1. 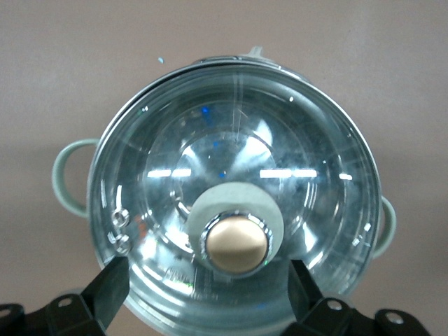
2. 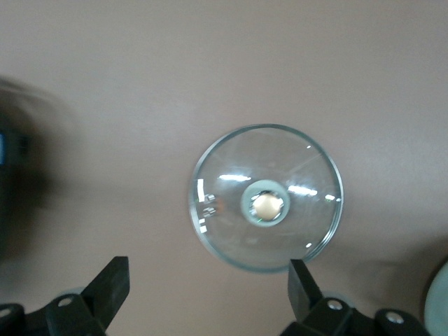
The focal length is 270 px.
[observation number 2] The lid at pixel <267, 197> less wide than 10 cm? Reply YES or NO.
NO
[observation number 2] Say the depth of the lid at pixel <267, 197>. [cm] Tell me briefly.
Roughly 38 cm from the viewpoint.
